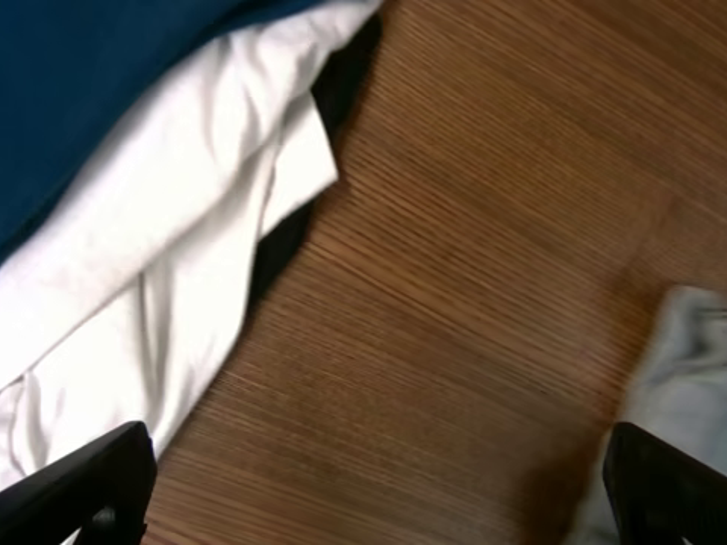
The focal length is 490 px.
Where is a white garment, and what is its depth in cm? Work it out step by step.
Location: (88, 348)
Edges: (60, 203), (230, 347)
Size in the image = √((230 − 60)² + (347 − 203)²) = 223 px
Actual size ≈ 7.2 cm
Distance from the camera = focal length × actual size ÷ size in the image = 490 × 7.2 ÷ 223 = 15.8 cm
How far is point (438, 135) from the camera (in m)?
0.20
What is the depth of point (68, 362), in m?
0.16
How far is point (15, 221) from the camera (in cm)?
14.9
